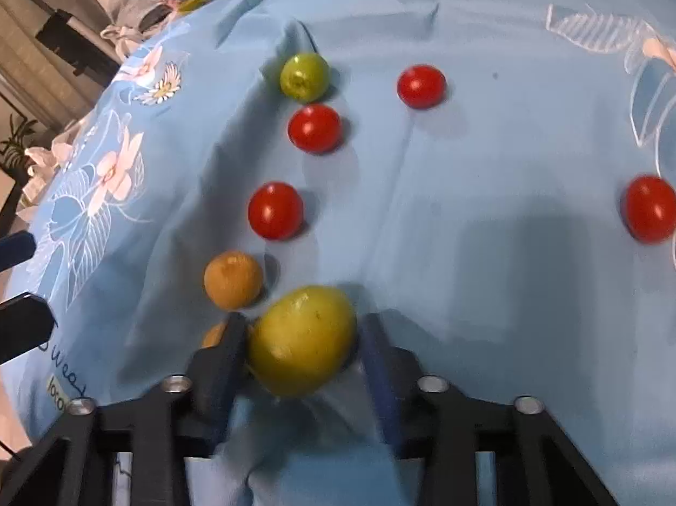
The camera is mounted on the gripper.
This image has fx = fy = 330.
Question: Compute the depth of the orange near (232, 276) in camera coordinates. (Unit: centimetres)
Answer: 14.2 cm.

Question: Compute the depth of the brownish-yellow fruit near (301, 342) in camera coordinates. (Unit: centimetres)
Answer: 10.4 cm.

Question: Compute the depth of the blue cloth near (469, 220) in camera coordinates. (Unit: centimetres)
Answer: 13.6 cm.

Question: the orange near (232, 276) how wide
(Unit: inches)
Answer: 1.1 in.

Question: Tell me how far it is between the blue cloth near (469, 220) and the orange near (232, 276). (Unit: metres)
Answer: 0.108 m.

